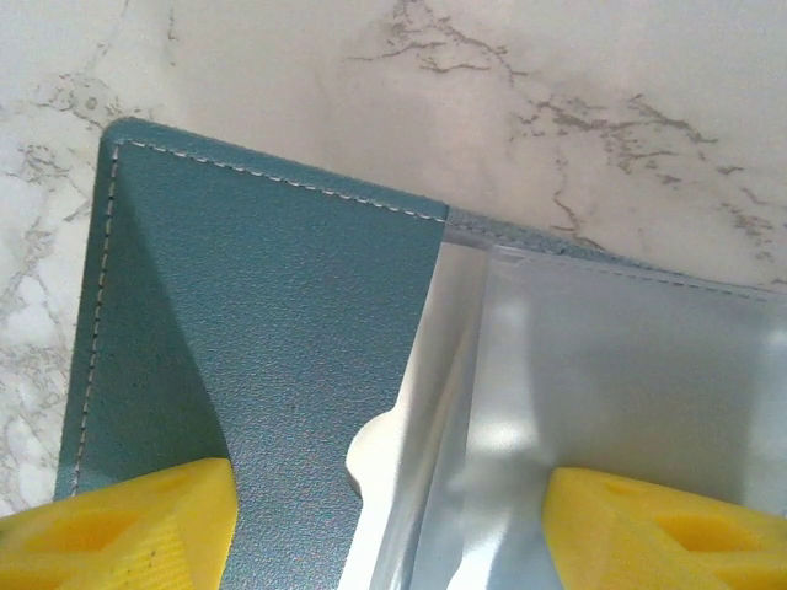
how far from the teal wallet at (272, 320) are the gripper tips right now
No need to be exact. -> 4 centimeters
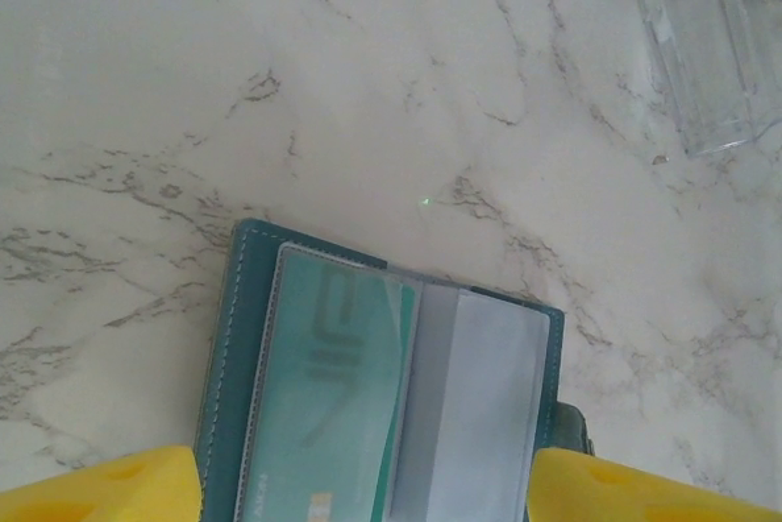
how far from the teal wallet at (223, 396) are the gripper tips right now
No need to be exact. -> 6 centimeters
